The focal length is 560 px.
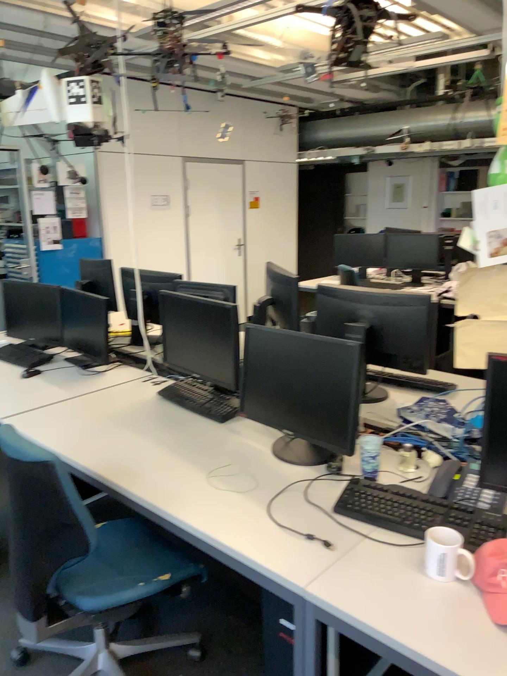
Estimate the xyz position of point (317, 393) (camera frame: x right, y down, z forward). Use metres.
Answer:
(0.21, 0.21, 1.87)

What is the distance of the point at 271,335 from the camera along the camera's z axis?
2.02 meters

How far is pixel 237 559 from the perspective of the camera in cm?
143

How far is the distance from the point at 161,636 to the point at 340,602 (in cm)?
107

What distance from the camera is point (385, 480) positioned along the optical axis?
1.76 meters

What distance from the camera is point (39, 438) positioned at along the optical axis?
2.12 metres

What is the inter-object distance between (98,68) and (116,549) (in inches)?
80.2

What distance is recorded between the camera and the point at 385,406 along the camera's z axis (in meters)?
2.42

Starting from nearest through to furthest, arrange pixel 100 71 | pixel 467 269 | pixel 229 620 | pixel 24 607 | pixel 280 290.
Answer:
pixel 467 269 < pixel 24 607 < pixel 229 620 < pixel 100 71 < pixel 280 290

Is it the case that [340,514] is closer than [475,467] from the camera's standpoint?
Yes

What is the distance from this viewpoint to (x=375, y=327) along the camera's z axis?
2.47m

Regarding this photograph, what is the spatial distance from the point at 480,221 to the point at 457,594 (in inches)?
35.3

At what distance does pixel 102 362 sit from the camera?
3.14m

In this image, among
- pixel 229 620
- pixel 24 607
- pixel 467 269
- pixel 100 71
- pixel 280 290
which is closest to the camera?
pixel 467 269

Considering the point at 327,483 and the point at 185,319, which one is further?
the point at 185,319

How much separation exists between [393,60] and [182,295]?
48.5 inches

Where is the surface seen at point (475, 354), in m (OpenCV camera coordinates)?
(0.63, 0.07, 1.58)

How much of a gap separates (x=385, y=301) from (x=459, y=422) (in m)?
0.62

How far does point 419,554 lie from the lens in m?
1.41

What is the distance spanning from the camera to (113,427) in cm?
224

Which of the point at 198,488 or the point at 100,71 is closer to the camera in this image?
the point at 198,488

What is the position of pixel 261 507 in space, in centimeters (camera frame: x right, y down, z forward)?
(3, 52, 165)

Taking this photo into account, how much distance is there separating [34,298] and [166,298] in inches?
52.9
